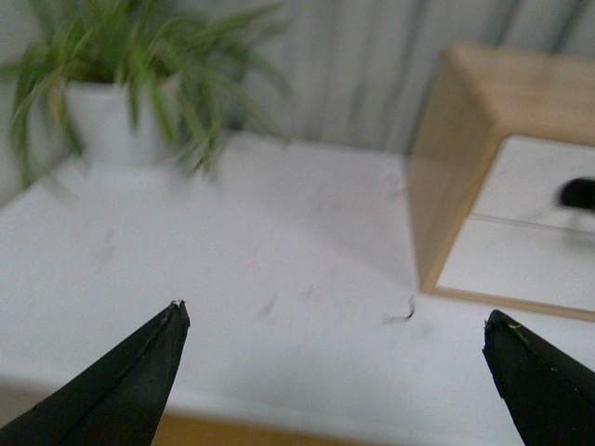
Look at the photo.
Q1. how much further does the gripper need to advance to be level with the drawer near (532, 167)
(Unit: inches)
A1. 8.1

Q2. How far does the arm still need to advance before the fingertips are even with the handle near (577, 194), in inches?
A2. 8.0

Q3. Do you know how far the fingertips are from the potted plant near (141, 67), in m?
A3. 0.447

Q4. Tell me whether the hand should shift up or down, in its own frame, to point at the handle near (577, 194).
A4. down

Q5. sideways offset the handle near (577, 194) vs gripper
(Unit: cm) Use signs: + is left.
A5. -22.6

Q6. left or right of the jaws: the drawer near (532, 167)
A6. right

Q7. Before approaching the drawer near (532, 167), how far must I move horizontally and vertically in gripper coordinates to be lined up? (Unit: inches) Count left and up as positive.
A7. [-7.2, -1.5]

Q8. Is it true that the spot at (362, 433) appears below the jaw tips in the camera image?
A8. yes

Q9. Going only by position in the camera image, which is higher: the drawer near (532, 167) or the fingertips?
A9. the drawer near (532, 167)

